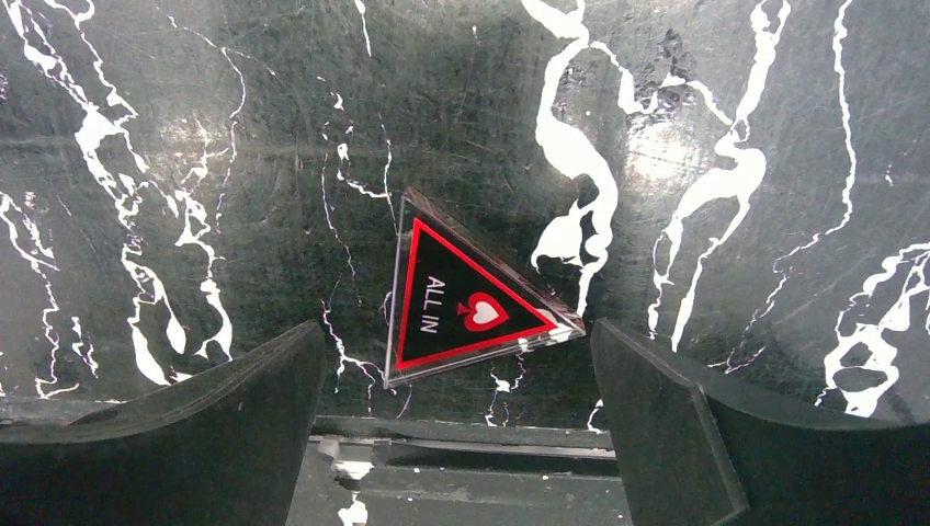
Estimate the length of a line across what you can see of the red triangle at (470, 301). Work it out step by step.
True size ≈ 4.1 cm
Edge pixels: (404, 293), (535, 309)
Size in the image = √((535 − 404)² + (309 − 293)²) = 132 px
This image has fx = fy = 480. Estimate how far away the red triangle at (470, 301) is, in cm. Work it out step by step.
Depth = focal length × true size ÷ size in the image = 480 × 4.1 ÷ 132 = 14.9 cm
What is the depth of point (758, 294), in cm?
15.0
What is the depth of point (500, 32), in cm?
12.0
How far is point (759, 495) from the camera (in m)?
0.066
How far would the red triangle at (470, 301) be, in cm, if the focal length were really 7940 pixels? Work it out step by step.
Depth = focal length × true size ÷ size in the image = 7940 × 4.1 ÷ 132 = 246.6 cm
